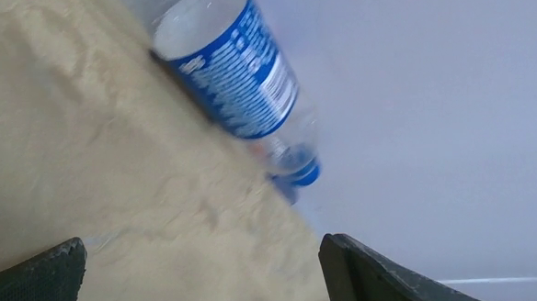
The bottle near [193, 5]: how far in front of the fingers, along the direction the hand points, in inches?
4.6 in.

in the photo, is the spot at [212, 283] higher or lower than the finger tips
Lower.

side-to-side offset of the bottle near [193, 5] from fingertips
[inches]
Left 0.4 in.

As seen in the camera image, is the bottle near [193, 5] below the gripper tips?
No.

